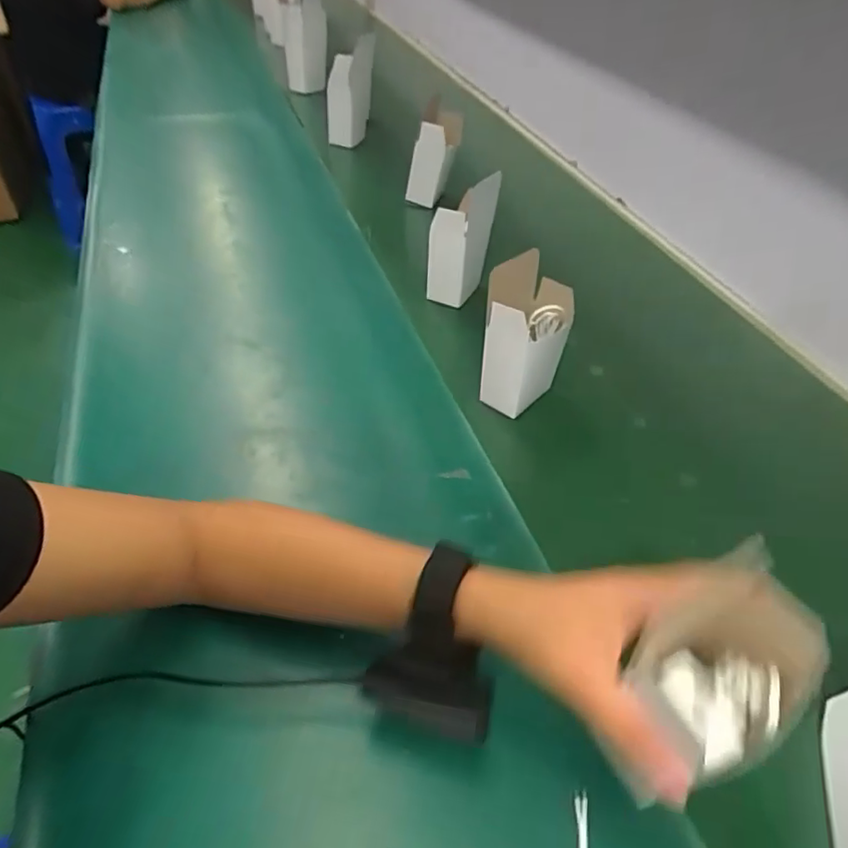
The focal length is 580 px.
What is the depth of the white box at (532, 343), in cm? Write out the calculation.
Edge pixels: (528, 249), (515, 419)
Actual size ≈ 15.6 cm
Size in the image = √((528 - 515)² + (419 - 249)²) = 170 px
Distance = focal length · actual size / size in the image = 580 · 15.6 / 170 = 53.2 cm
